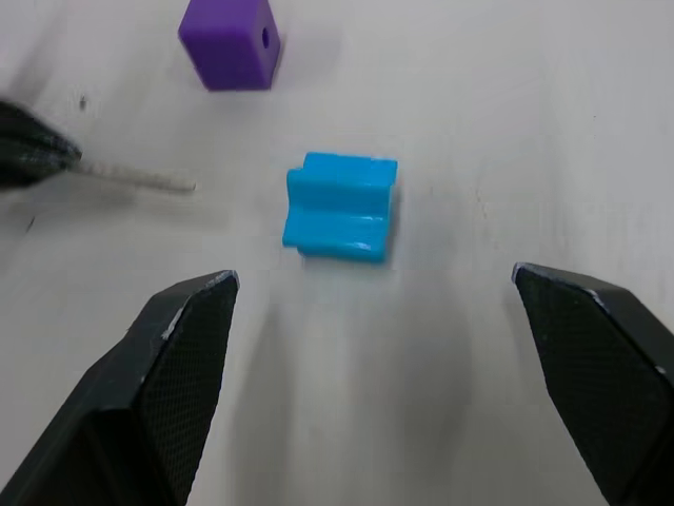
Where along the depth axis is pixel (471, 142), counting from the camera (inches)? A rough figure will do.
6 in
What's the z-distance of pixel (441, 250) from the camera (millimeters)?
127 mm
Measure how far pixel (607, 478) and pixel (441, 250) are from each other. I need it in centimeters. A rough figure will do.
7 cm
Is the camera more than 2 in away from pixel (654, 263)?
yes
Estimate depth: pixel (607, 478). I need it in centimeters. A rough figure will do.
7 cm
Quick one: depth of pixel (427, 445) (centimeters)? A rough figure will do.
10 cm
